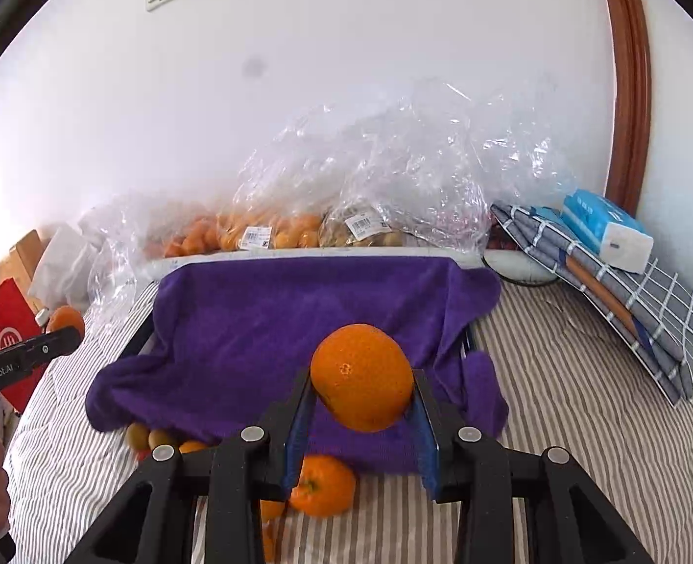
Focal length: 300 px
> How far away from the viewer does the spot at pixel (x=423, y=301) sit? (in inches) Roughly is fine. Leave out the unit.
11
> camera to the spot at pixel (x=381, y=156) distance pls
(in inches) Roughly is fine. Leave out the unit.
15
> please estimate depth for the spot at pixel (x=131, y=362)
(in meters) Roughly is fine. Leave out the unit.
0.24
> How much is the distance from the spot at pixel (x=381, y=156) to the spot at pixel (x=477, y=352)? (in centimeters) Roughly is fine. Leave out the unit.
29
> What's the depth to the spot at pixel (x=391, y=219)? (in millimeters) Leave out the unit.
347
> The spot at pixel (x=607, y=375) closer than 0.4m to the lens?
Yes
